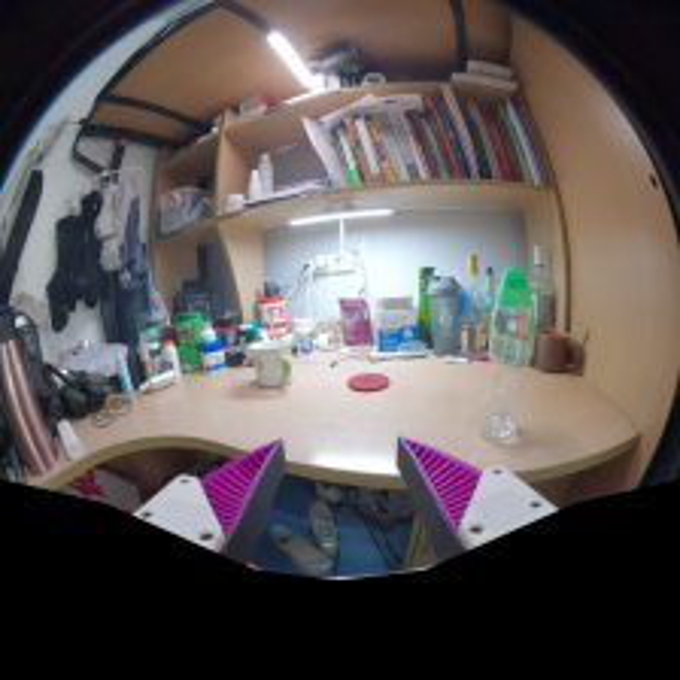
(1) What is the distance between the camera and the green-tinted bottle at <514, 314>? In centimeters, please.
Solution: 26.2cm.
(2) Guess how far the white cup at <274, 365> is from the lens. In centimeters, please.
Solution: 55.9cm.
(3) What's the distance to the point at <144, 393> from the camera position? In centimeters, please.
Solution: 54.2cm.
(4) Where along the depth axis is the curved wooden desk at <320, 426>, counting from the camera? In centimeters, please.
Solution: 40.4cm.
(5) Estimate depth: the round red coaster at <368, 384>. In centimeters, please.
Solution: 55.0cm.
